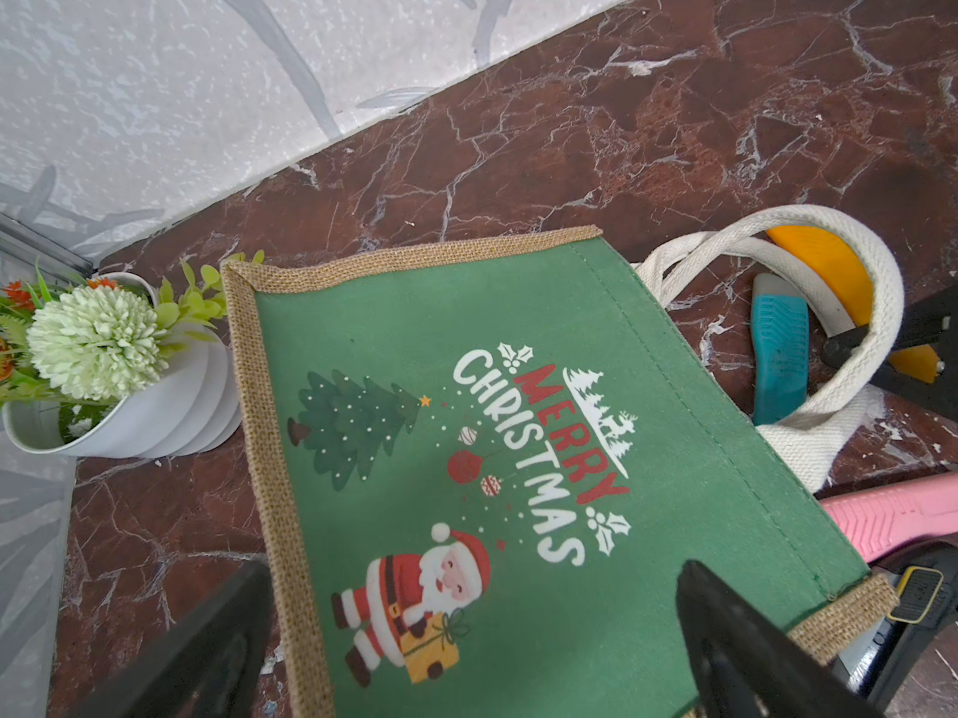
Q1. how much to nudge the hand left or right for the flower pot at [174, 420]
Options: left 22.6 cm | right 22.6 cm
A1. left 22.6 cm

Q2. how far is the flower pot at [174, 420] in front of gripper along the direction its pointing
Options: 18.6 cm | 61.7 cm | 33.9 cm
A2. 18.6 cm

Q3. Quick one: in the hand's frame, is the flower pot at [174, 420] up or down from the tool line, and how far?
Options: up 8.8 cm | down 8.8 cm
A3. down 8.8 cm

